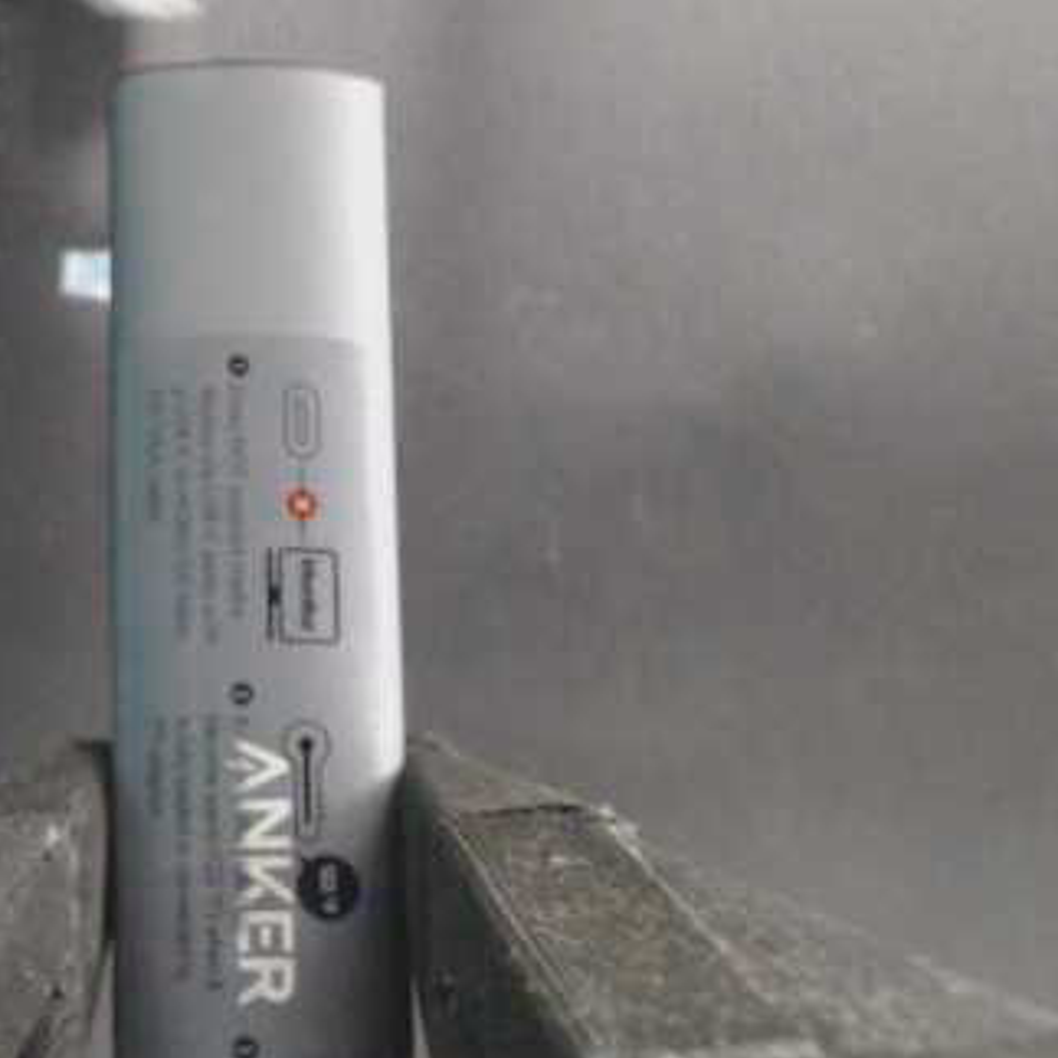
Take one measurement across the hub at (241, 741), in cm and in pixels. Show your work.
True size: about 2.2 cm
Opposite edges: (116, 741), (404, 741)
Size in the image = 404 - 116 = 288 px
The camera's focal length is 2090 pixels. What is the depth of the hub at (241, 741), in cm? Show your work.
Distance = focal length * true size / size in the image = 2090 * 2.2 / 288 = 16.0 cm
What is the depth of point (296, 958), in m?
0.154
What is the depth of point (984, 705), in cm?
25.4
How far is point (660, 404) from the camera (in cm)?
25.5
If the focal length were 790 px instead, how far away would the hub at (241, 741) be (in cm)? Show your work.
Distance = focal length * true size / size in the image = 790 * 2.2 / 288 = 6.0 cm
